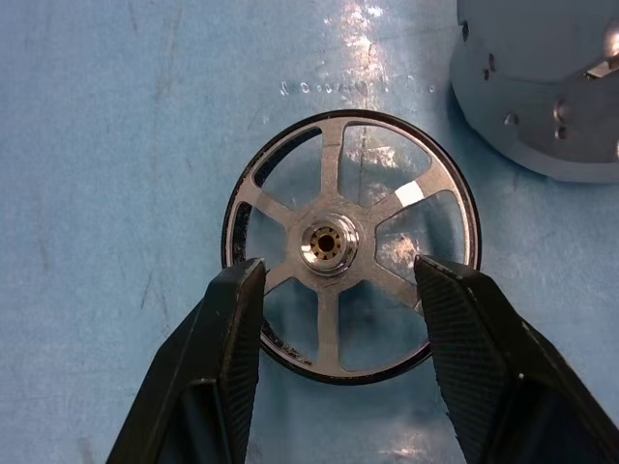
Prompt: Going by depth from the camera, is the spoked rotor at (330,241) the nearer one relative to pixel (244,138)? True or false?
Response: true

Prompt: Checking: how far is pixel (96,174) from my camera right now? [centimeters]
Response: 16.6 centimeters

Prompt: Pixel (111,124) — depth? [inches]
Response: 6.7 inches

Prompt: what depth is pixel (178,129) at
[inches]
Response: 6.4 inches

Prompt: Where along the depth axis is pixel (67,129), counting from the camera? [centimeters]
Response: 17.3 centimeters

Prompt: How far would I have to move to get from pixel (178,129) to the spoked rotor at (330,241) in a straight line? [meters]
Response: 0.091 meters

